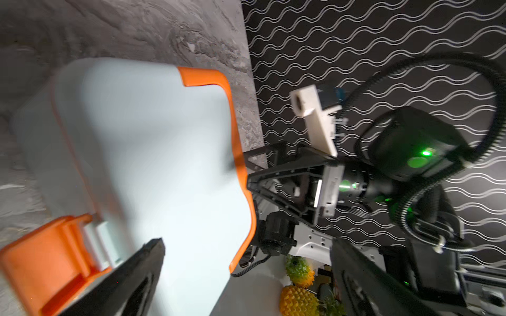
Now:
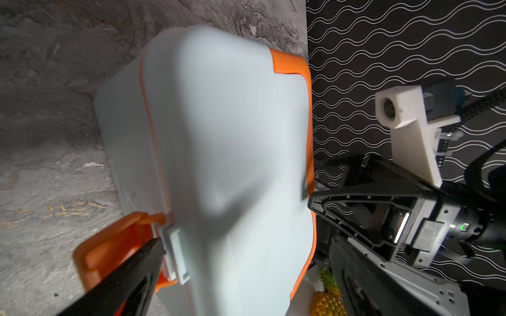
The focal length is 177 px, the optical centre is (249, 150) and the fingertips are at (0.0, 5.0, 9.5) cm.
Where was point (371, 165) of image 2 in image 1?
[300, 148]
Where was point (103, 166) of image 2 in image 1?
[24, 187]
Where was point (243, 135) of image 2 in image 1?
[155, 139]
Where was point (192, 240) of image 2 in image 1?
[119, 229]
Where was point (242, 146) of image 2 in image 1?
[155, 148]
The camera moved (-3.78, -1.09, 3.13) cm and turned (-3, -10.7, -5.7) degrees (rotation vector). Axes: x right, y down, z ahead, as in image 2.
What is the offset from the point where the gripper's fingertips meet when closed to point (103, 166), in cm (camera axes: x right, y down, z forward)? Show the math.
Same point in image 1: (24, 187)
Lens distortion: small, but non-square pixels can throw off triangulation
Depth ≈ 17.2 cm
Right of the camera = (x − centre x) × depth ÷ focal length = (103 − 249) × 17.2 ÷ 177 = -14.2 cm
Down from the camera = (y − centre y) × depth ÷ focal length = (166 − 150) × 17.2 ÷ 177 = 1.6 cm
Offset = (right, down, depth) − fingertips = (-14.2, 1.6, 17.2) − (0.0, 5.0, 9.5) = (-14.2, -3.4, 7.7) cm
Would closing now pinch that exact spot? no
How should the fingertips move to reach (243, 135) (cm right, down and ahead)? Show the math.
Same point in image 1: (155, 139)
Lens distortion: small
Without the rotation = (155, 139) rotated by (3, 10.7, 5.7) degrees = (195, 124)
Shift in x = 195 − 243 = -48 px
Pixels from centre = 195 − 249 = -54 px
Depth = (focal length × move right − pixels from centre × move ahead) ÷ shift = (177 × (-3.78) − (-54) × 3.13) ÷ (-48) = (-669.06 − (-169.02)) ÷ (-48) = -500.04 ÷ (-48) = 10.4 cm
Right of the camera = (x − centre x) × depth ÷ focal length = (243 − 249) × 10.4 ÷ 177 = -0.4 cm
Down from the camera = (y − centre y) × depth ÷ focal length = (135 − 150) × 10.4 ÷ 177 = -0.9 cm
Offset = (right, down, depth) − fingertips = (-0.4, -0.9, 10.4) − (0.0, 5.0, 9.5) = (-0.4, -5.9, 0.9) cm
Would closing now pinch that exact spot? no
